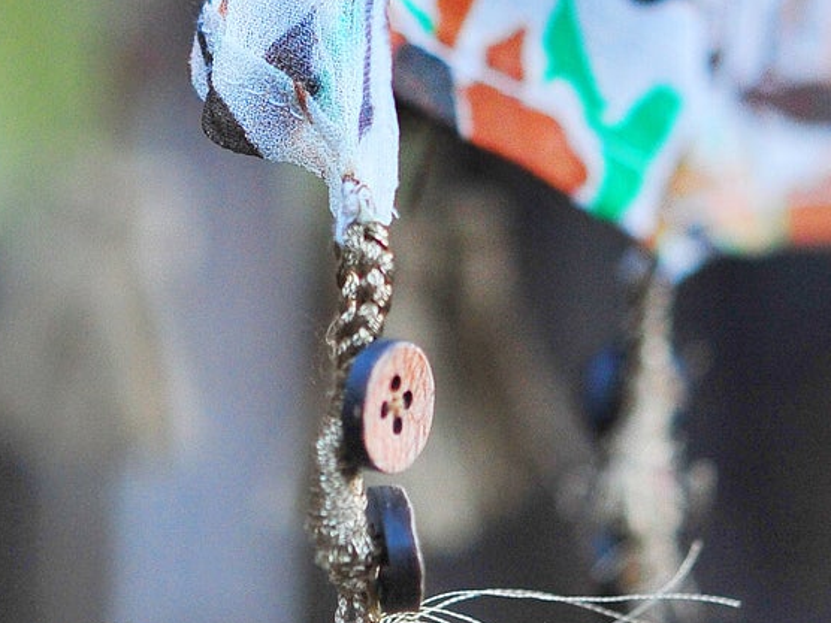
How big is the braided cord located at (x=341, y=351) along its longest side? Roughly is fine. 3 cm
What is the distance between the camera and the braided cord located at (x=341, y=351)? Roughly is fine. 22 cm
